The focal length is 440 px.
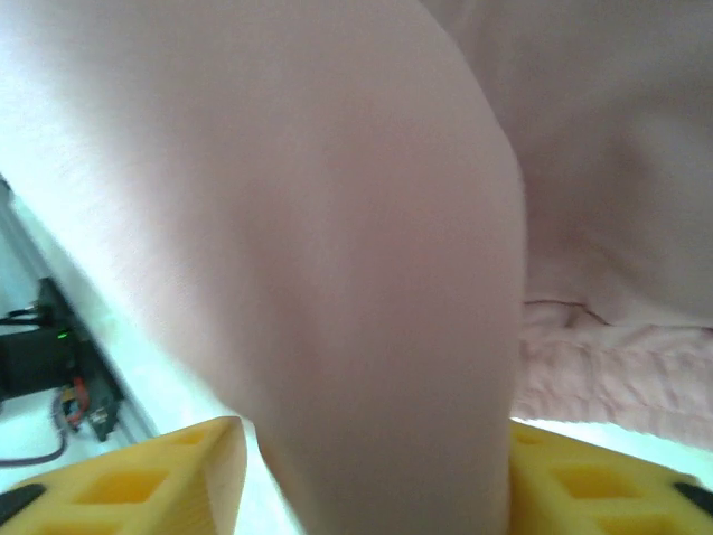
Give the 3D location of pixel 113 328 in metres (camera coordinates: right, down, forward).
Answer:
(-0.223, 0.056, 0.400)

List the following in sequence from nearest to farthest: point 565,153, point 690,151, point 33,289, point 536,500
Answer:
point 536,500, point 690,151, point 565,153, point 33,289

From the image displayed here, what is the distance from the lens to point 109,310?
402 millimetres

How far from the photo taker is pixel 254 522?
0.289m

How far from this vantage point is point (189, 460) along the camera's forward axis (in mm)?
70

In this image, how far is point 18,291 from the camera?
570 millimetres

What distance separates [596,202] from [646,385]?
6.5 cm

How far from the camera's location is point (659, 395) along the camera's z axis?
14.6 centimetres

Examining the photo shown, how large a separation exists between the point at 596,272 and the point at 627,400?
0.150ft

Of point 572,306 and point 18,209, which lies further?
point 18,209

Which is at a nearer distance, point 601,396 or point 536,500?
point 536,500

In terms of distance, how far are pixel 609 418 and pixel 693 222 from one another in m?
0.072

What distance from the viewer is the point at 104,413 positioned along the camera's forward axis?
415 mm

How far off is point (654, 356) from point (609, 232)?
44mm

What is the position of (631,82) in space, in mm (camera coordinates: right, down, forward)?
(92, -62, 146)

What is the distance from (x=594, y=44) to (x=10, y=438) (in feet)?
2.484

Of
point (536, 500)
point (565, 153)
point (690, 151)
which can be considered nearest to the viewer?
point (536, 500)

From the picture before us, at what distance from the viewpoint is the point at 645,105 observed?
14.4 cm

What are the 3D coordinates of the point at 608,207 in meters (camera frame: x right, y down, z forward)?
(0.088, -0.021, 0.153)

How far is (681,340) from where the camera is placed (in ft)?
0.466

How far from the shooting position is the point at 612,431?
6.14 inches

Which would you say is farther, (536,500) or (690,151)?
(690,151)

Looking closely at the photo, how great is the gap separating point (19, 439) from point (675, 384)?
0.717 metres
